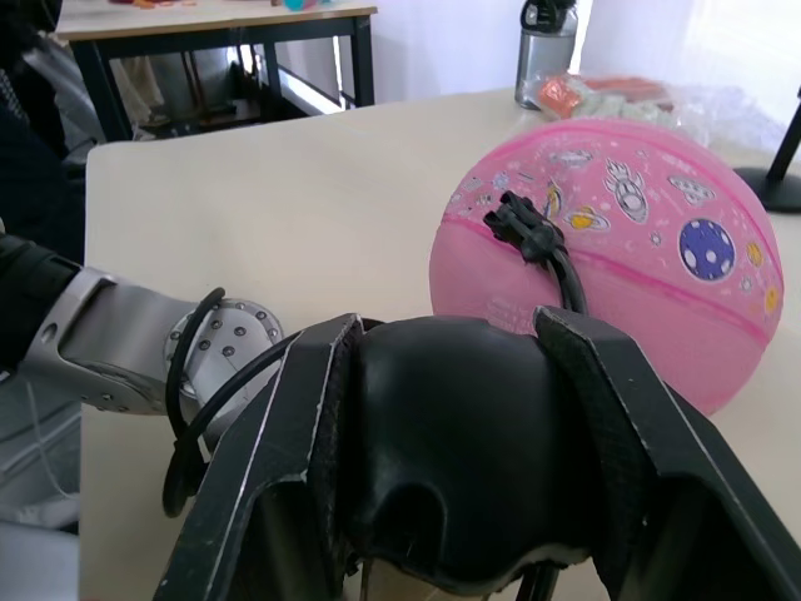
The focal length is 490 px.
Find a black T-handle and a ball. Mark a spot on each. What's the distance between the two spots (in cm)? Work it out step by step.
Black T-handle: pixel (452, 437), depth: about 6.6 cm
Ball: pixel (650, 249), depth: about 20.5 cm
Offset in the image plane: about 10.6 cm
Depth offset = 20.5 - 6.6 = 13.9 cm
Total distance = sqrt(offset in the image plane^2 + depth offset^2) = sqrt(10.6^2 + 13.9^2) = 17.5 cm
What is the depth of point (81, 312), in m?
0.225
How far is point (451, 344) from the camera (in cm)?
7.9
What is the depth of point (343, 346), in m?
0.080
